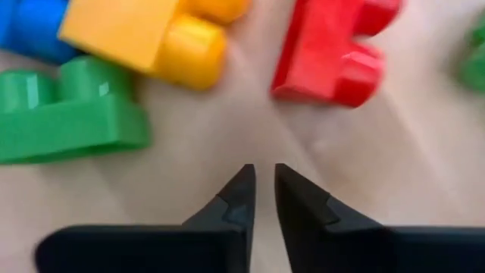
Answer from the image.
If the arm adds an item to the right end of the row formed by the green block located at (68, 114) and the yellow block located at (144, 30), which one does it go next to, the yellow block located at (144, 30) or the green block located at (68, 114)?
the yellow block
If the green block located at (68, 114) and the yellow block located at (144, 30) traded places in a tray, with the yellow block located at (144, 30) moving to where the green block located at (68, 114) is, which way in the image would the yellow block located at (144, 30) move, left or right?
left
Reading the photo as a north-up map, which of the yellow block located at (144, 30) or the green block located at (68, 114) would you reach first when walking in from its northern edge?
the yellow block
